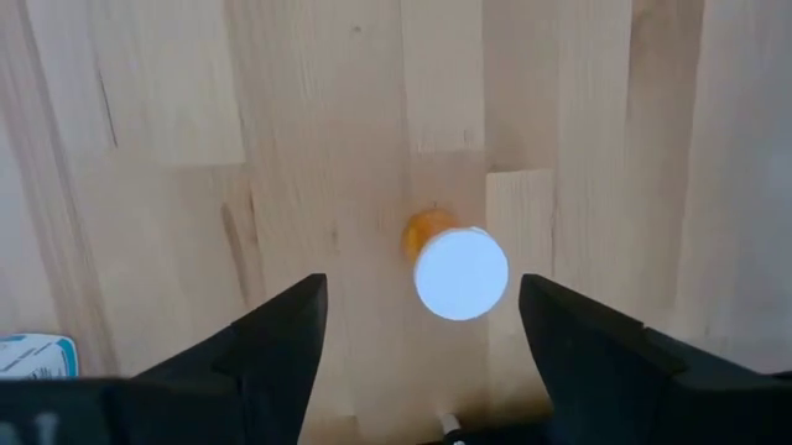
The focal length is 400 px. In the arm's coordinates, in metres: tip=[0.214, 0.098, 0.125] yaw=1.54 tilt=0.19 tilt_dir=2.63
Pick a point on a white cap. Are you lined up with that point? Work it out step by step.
White cap: pixel (460, 276)
Going straight down, the gripper lands at: (395, 207)
Offset right in the image ≈ 0.025 m
Offset up in the image ≈ -0.022 m
Image right, in the arm's axes = (cos(yaw), sin(yaw)) = (cos(1.54), sin(1.54)) = (0.031, 1.000)
Image up, in the arm's axes = (-sin(yaw), cos(yaw)) = (-1.000, 0.031)
Move = offset right × image right + offset up × image up = 0.025 × (0.031, 1.000) + (-0.022) × (-1.000, 0.031) = (0.023, 0.024) m
Goal = tip + move = (0.214, 0.098) + (0.023, 0.024) = (0.237, 0.122) m
Distance to move = √(0.023² + 0.024²) = 0.033 m
Lined up (within 0.02 m)? 0.033 ≥ 0.02, so no
